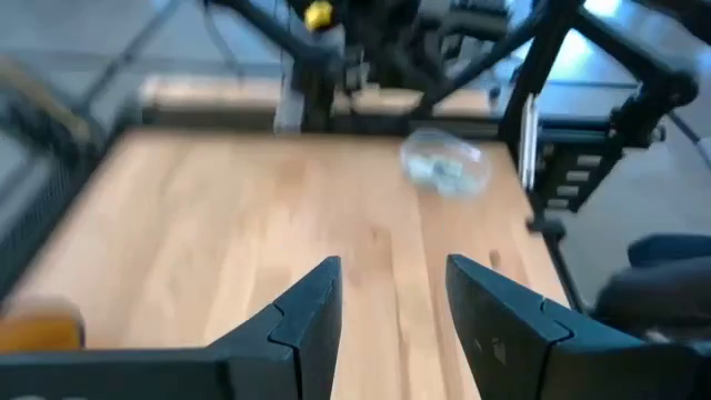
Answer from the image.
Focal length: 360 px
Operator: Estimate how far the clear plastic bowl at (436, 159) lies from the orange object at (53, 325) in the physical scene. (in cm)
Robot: 60.9
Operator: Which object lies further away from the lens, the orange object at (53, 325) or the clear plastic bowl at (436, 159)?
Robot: clear plastic bowl
